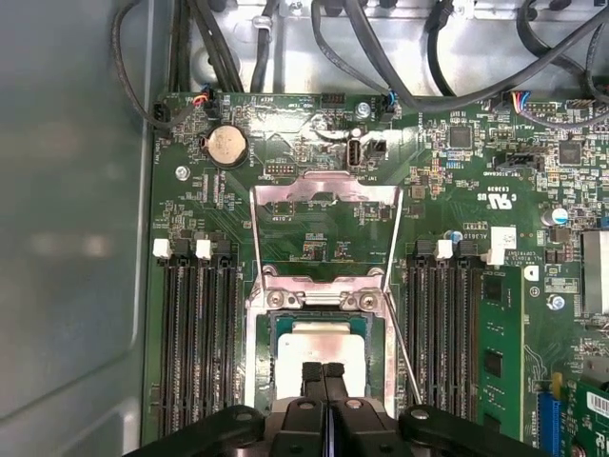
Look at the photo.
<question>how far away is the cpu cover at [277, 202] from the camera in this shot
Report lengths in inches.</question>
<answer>7.6 in</answer>
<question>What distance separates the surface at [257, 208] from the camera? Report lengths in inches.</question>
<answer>7.6 in</answer>
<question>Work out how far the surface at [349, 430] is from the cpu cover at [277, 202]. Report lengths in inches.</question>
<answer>4.7 in</answer>
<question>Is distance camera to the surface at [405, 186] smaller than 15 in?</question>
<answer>yep</answer>
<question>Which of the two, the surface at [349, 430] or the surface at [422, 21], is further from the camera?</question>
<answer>the surface at [422, 21]</answer>
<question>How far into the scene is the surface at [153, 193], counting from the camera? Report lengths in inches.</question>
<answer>7.8 in</answer>
